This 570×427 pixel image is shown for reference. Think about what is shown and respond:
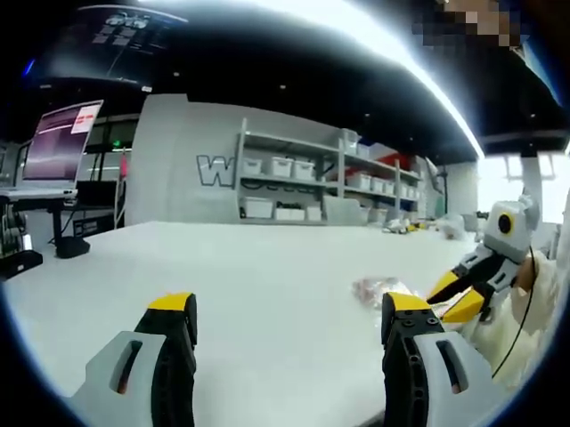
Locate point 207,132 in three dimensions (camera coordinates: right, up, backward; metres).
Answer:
(-1.347, 1.365, -2.714)

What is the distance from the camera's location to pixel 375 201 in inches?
160.02

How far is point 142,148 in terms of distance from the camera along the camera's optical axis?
82.85 inches

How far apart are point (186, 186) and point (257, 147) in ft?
4.22

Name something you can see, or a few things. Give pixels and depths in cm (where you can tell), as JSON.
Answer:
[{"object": "resealable bag", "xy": [378, 289], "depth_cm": 20.6}, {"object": "white table", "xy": [267, 267], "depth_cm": 36.2}, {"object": "stand", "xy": [57, 224]}]

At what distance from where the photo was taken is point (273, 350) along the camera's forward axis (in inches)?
4.93

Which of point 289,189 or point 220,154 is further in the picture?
point 289,189

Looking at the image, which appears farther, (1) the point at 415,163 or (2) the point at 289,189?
(1) the point at 415,163

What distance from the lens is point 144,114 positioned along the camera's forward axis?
6.740 ft

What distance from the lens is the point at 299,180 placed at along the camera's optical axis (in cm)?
265.3

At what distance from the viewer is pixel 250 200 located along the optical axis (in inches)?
105.18

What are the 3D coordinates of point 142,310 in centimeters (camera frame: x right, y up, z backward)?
(-15.6, -10.2, -13.7)

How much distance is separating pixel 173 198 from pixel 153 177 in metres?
0.46

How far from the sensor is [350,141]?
3242mm

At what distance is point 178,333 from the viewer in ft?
0.20

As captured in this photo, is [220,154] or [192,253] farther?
[220,154]

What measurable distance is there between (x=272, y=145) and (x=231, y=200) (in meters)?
1.63

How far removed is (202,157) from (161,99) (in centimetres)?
135.5
